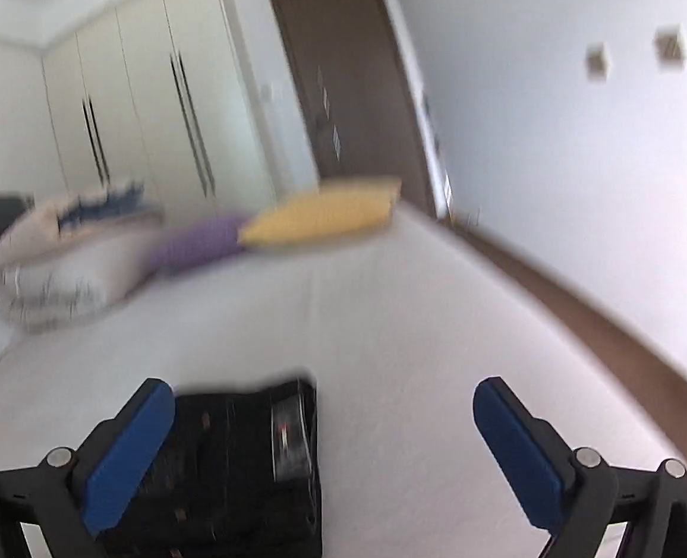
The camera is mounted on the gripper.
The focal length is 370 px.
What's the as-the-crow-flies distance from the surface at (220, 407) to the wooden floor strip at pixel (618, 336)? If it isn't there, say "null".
roughly 1.54m
